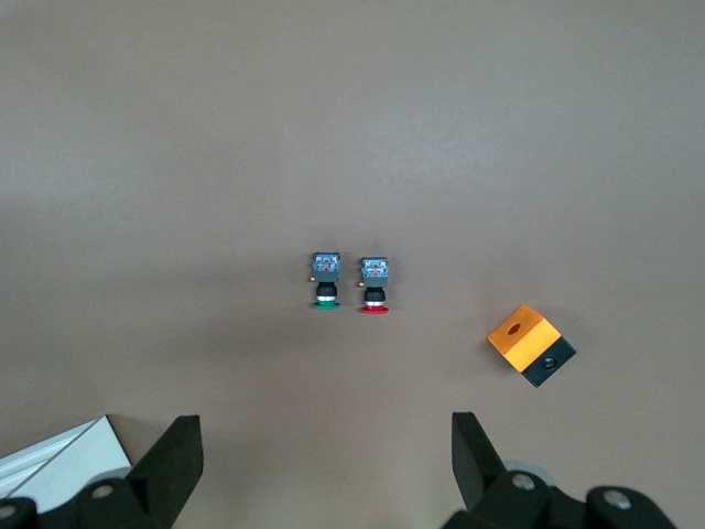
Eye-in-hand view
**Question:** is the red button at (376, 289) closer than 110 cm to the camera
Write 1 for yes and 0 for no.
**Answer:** 1

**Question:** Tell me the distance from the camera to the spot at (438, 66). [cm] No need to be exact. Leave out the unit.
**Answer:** 56

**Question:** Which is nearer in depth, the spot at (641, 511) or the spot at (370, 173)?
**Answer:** spot at (641, 511)

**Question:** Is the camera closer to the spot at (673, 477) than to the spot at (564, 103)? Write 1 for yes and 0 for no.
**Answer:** 0

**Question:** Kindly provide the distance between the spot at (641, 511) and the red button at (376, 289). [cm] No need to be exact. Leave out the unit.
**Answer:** 50

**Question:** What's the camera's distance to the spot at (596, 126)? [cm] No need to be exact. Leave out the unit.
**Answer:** 57

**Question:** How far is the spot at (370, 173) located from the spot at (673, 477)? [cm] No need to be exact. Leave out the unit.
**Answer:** 66

